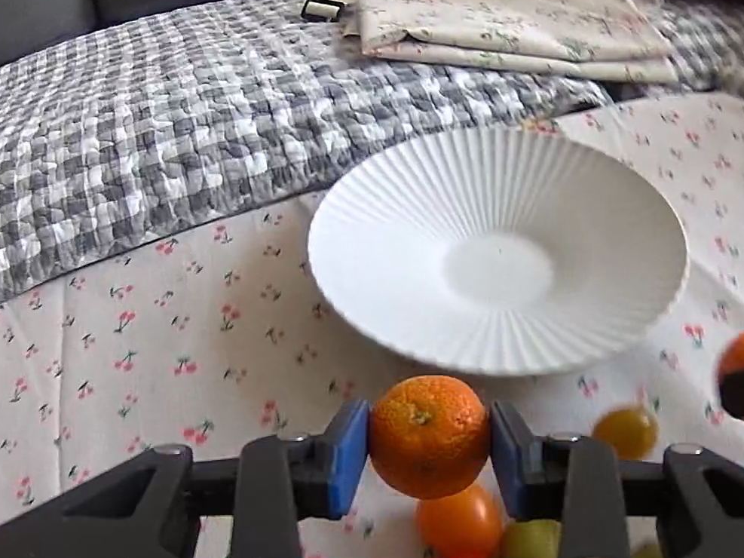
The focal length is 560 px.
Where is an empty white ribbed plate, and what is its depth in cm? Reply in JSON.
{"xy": [408, 256], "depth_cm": 33.4}
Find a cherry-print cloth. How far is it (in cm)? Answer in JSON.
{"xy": [61, 361], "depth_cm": 29.9}
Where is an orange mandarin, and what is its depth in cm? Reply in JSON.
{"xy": [430, 436], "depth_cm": 13.5}
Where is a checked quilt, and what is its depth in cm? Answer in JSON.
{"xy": [136, 135], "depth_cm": 38.3}
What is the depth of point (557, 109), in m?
0.447
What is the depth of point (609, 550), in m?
0.065
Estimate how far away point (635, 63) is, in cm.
48.4
